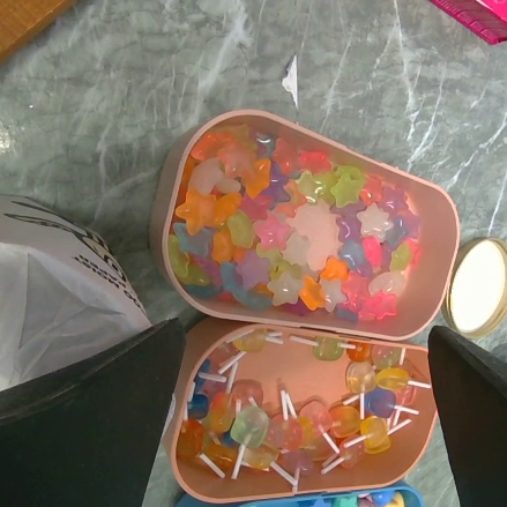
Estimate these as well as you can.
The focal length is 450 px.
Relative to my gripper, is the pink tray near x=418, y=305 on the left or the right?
From what I can see, right.
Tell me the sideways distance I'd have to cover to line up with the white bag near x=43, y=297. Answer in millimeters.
Estimate: 66 millimetres to the left.
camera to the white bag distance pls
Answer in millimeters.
That's 117 millimetres.
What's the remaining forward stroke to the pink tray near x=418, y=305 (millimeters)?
About 106 millimetres.
